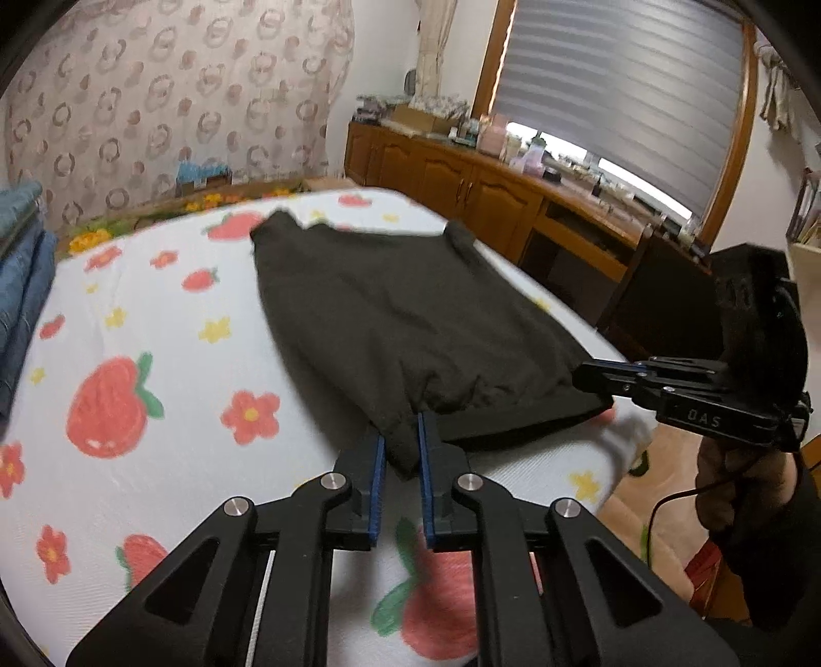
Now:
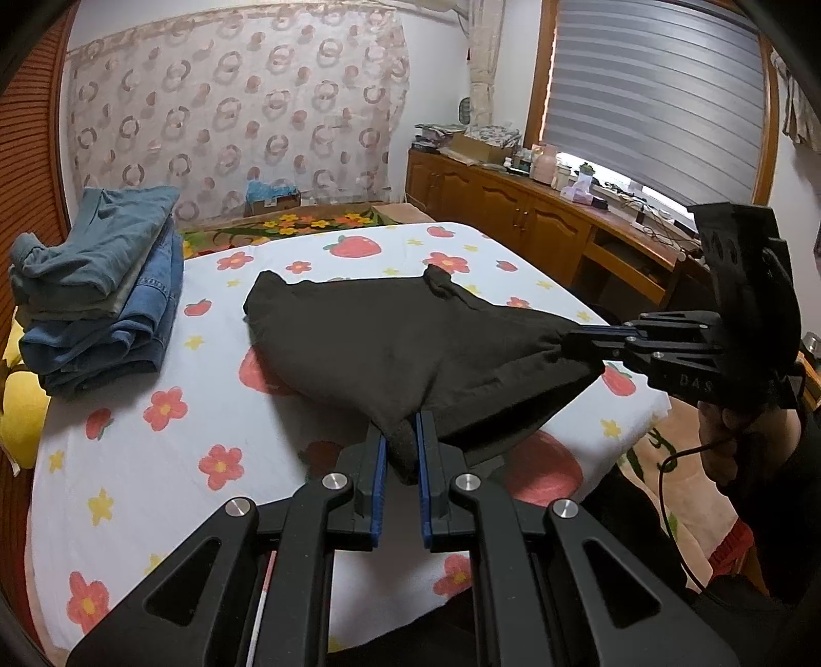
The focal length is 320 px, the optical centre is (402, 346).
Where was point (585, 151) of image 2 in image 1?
[539, 123]
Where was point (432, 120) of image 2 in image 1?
[375, 91]
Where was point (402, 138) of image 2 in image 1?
[342, 110]
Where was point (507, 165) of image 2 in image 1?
[452, 136]
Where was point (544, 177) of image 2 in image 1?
[491, 148]
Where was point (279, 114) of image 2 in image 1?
[213, 90]
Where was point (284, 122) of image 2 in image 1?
[217, 98]
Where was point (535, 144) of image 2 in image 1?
[484, 115]
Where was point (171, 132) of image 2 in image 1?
[102, 116]
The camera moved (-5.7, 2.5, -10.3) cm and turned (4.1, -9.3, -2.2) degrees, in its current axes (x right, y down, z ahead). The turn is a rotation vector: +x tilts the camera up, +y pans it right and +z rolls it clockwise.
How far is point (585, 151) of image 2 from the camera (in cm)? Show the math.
Match in image 1: (539, 123)
Lens distortion: too large to triangulate
Estimated depth ≈ 136.6 cm
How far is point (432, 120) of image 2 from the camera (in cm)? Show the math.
Match in image 1: (375, 91)
Lens distortion: too large to triangulate
Estimated depth ≈ 187.6 cm
